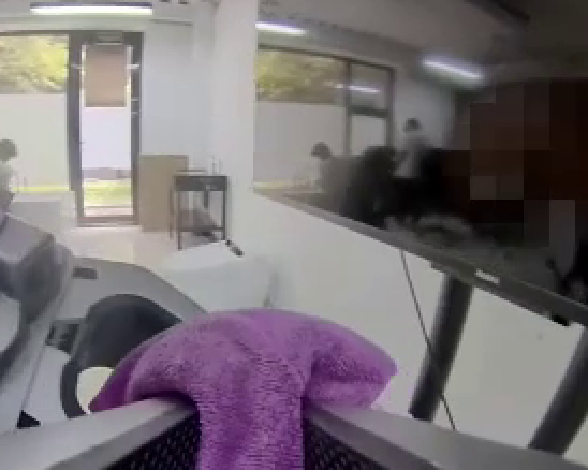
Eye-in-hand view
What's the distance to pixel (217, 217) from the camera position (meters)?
It's 3.10 metres away.
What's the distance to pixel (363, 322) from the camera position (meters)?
It's 1.29 metres away.
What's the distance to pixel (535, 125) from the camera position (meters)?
It's 0.21 metres away.
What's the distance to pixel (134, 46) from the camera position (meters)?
It's 3.18 metres away.
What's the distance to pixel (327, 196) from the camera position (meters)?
It's 0.49 metres away.
